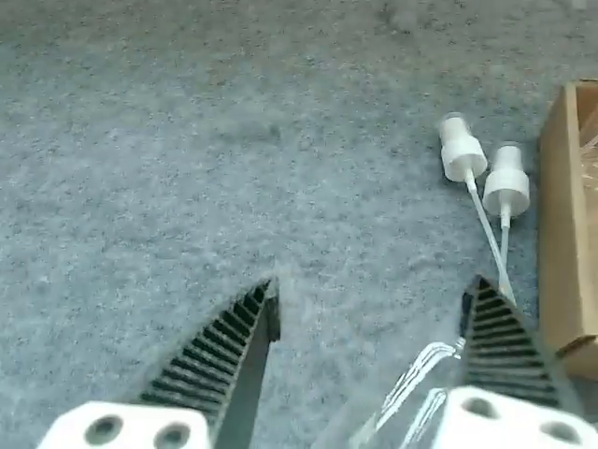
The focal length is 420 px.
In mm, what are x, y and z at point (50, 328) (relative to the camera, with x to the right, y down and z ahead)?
(-123, 52, 210)

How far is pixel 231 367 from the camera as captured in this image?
9.6 cm

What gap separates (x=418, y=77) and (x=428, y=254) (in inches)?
5.63

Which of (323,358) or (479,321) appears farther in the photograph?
(323,358)

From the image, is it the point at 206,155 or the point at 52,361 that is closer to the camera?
the point at 52,361

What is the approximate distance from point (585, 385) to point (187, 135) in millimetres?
255

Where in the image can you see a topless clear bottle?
(411, 389)

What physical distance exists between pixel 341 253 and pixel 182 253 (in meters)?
0.086

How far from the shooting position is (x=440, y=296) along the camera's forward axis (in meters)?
0.211

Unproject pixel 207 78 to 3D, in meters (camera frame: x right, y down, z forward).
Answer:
(-0.065, -0.106, 0.308)

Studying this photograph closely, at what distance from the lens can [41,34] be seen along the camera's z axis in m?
0.347

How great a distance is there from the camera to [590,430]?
0.069m

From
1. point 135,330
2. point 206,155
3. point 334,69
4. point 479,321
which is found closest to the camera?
point 479,321

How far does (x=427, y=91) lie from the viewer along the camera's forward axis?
29.2cm

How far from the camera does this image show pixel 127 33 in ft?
1.123

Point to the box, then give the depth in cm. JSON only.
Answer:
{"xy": [564, 243], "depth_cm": 18.9}

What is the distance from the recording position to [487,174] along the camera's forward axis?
0.250m

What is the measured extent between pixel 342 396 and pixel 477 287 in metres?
0.096

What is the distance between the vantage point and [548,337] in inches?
7.30
